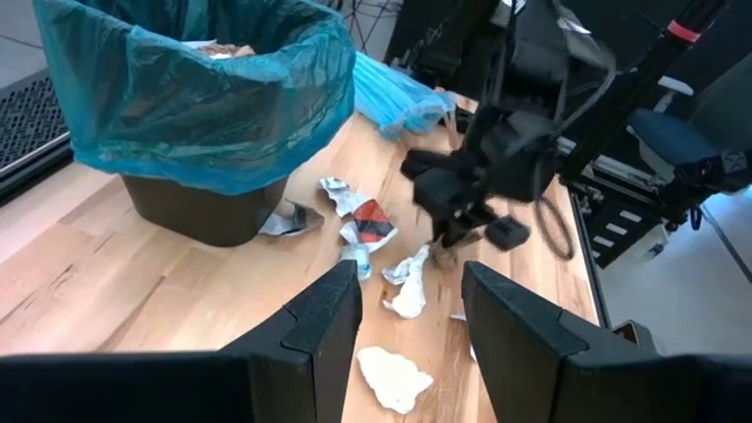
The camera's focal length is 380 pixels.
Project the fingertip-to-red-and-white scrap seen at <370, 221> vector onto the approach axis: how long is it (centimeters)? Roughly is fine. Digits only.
37

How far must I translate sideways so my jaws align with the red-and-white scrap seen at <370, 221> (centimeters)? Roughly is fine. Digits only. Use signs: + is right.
-2

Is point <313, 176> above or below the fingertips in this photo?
above

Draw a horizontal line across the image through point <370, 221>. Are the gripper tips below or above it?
below

